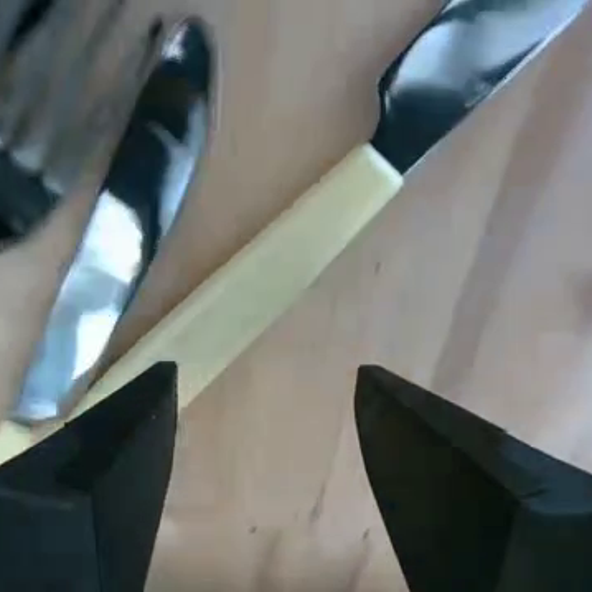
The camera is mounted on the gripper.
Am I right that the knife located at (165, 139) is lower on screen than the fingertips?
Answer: No.
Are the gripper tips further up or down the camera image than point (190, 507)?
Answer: The gripper tips are further up in the camera image.
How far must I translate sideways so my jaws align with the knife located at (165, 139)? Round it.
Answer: About 0.02 m to the left, I think.
